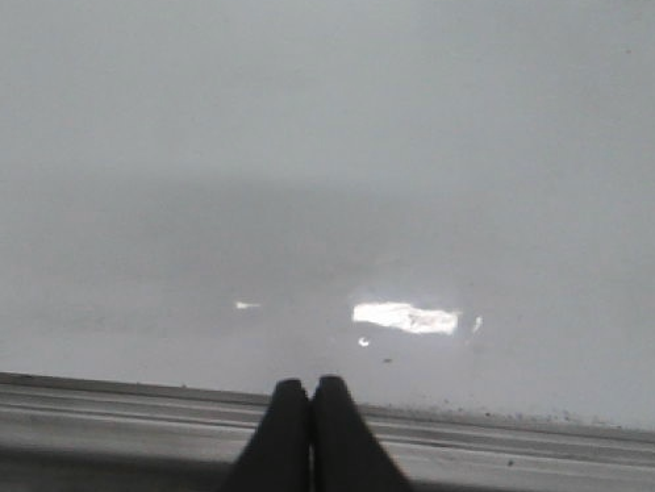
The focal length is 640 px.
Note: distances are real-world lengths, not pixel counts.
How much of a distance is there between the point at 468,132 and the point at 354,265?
4.7 centimetres

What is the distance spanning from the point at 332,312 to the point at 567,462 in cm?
7.1

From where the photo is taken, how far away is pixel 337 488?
0.078 m

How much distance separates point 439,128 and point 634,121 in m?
0.052

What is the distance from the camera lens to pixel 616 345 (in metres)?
0.173

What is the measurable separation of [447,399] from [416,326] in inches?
0.81

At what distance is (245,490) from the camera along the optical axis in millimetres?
77

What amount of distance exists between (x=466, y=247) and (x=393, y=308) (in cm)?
2.5

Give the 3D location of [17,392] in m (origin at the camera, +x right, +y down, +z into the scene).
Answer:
(-0.081, 0.038, 0.167)

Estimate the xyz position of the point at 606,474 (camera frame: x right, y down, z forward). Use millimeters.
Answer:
(71, 58, 167)

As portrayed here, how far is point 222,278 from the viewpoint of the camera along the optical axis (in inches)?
6.73

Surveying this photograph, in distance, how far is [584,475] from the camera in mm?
167

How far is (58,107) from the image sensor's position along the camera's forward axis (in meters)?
0.171

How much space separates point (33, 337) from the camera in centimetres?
16.9

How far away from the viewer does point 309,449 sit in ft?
0.288

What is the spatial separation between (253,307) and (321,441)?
0.278ft

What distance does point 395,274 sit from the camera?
0.566 feet

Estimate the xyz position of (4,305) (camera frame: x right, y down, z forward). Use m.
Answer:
(-0.085, 0.016, 0.169)
